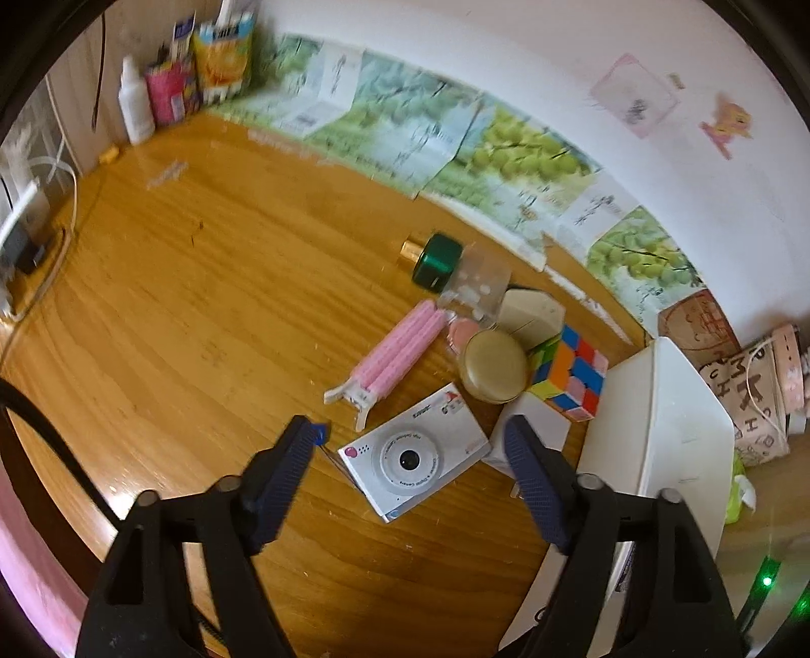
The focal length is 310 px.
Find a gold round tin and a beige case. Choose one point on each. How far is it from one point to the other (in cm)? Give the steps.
Gold round tin: at (496, 365), depth ≈ 20.9 cm
Beige case: at (533, 312), depth ≈ 20.6 cm
Difference in the image plane ≈ 4.6 cm
Depth difference = 20.9 - 20.6 = 0.3 cm
Total distance = sqrt(difference in the image plane^2 + depth difference^2) = sqrt(4.6^2 + 0.3^2) = 4.6 cm
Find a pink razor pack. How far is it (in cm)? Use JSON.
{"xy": [392, 357], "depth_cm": 20.5}
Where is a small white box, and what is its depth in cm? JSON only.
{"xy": [551, 427], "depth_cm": 20.6}
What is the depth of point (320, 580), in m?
0.154
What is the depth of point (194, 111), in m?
0.274
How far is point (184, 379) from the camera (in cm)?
17.7
